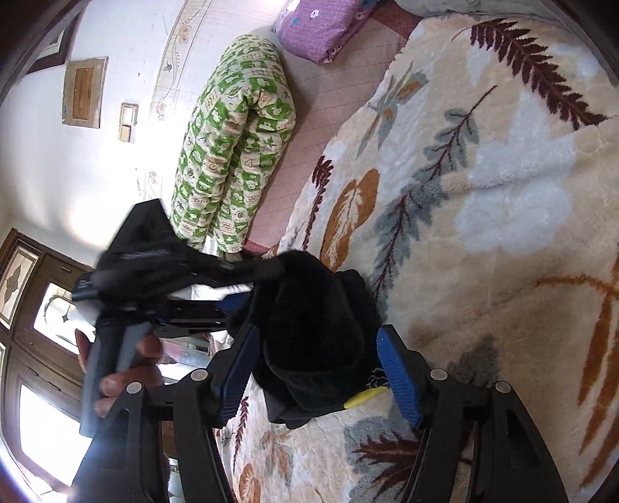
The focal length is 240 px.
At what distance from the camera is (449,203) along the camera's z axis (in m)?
0.149

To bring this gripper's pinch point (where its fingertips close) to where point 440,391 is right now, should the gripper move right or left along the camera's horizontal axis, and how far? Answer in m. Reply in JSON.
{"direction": "right", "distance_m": 0.041}

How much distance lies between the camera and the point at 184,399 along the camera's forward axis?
6.1 centimetres

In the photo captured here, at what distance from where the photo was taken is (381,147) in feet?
0.869

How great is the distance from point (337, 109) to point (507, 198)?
37.7 centimetres

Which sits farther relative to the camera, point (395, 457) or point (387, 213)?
point (387, 213)

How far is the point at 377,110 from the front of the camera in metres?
0.303

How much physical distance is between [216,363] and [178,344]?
4.718ft

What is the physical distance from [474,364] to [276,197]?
0.523 meters

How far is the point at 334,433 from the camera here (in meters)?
0.189

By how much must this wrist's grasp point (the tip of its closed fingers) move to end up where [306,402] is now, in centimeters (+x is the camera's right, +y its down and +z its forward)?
(-0.8, 6.9, 3.4)

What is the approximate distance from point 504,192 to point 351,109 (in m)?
0.365

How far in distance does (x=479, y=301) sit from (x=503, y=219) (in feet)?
0.166

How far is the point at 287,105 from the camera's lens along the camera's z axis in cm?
31.7

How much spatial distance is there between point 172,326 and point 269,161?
356mm

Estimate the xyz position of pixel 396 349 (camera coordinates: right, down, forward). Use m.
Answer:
(0.035, 0.036, 0.094)

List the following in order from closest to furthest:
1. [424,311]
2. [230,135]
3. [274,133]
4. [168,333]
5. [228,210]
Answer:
1. [424,311]
2. [168,333]
3. [230,135]
4. [274,133]
5. [228,210]

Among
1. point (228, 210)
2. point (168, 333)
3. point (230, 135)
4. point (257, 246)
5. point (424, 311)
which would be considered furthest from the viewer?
point (257, 246)

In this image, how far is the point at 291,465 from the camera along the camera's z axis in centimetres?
22.6

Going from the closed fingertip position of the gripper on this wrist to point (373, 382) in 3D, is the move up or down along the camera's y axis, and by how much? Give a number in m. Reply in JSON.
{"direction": "down", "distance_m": 0.051}

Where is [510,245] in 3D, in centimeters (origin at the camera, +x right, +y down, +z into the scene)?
(10.7, -1.1, 9.8)

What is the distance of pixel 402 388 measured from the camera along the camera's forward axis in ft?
0.264

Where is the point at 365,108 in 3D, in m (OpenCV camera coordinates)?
(0.083, -0.268, 0.336)

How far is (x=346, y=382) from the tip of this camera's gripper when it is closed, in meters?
0.059

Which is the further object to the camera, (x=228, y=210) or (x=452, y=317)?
(x=228, y=210)

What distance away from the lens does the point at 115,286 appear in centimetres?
12.4
